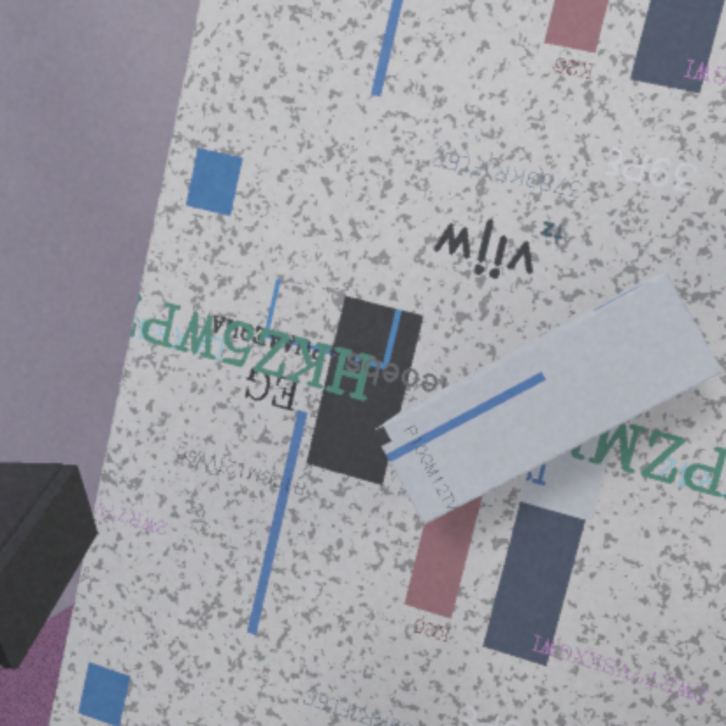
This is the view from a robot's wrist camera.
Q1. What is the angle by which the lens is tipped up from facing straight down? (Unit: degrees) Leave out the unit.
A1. 15

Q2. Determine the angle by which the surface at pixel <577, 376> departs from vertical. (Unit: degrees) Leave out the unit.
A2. 90

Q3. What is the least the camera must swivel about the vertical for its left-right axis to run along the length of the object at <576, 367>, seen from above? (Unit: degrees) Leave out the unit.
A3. 29

